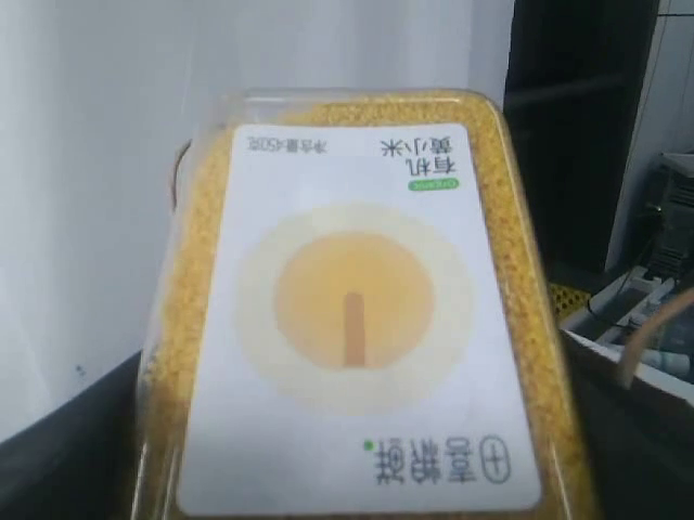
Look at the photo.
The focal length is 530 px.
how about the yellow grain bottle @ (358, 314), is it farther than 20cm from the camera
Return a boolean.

false

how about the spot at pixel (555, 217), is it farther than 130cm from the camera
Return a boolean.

true

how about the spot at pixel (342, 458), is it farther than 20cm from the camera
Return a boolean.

false

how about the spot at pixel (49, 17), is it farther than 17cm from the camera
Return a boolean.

true

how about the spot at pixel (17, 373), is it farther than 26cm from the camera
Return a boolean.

true

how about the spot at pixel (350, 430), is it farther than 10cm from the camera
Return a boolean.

false

